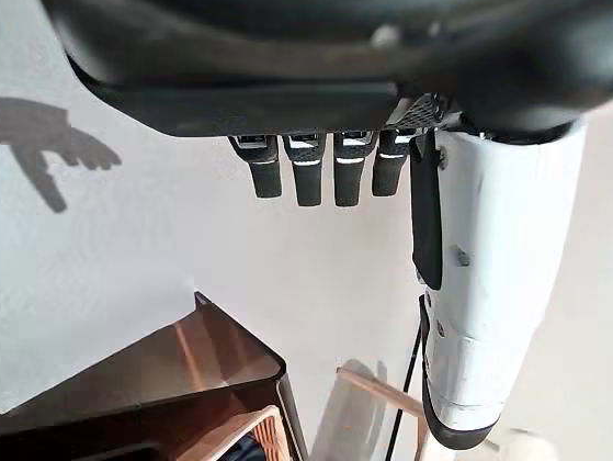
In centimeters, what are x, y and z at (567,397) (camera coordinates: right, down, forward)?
(69.7, 44.7, 91.7)

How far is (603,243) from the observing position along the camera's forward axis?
0.892 m

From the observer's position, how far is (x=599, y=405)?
34.97 inches

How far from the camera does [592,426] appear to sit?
0.887m

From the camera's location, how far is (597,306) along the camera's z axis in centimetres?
90.4

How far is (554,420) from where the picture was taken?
920mm

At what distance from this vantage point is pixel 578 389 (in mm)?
910

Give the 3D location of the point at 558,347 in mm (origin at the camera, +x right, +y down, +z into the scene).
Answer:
(687, 318, 936)

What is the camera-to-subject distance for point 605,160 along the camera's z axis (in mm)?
870

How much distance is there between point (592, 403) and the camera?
0.895 meters

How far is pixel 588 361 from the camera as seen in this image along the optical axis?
2.975 ft
